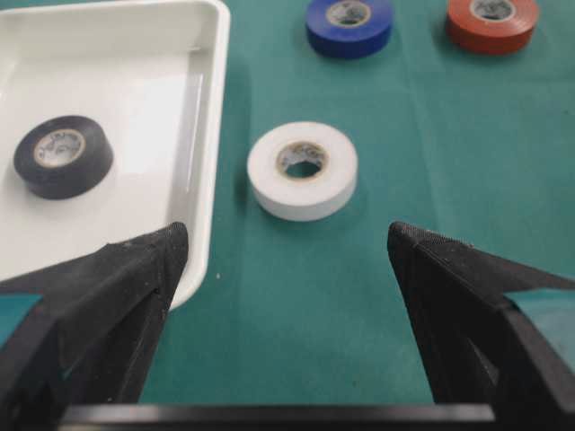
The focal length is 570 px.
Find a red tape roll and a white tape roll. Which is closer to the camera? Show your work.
Red tape roll: pixel (491, 27), depth ≈ 46.2 cm
White tape roll: pixel (310, 197), depth ≈ 37.6 cm
Comparison: 37.6 < 46.2
Answer: white tape roll
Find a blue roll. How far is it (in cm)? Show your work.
Pixel: (346, 29)
Edge pixels: (307, 29), (391, 29)
Size in pixels = 391 - 307 = 84 px
Physical size ≈ 6.9 cm
Depth = focal length * physical size / size in pixels = 570 * 6.9 / 84 = 46.8 cm
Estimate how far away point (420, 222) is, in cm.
38.1
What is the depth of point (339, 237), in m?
0.379
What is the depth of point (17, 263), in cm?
38.5
